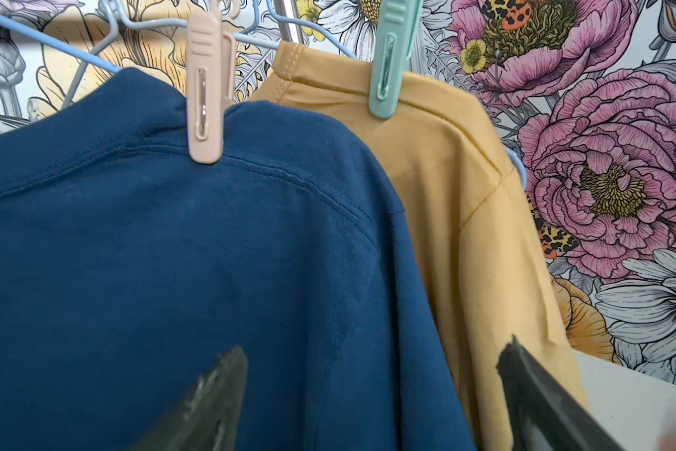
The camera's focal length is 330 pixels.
**Question:** To keep a napkin apart from the navy t-shirt seen at (104,260), which side of the photo, right or left, should it be placed on?
**Answer:** Right.

**Question:** Which image half, right or left, should the arm drop a lid in so it is on the other side from the part of the navy t-shirt seen at (104,260)?
**Answer:** Right.

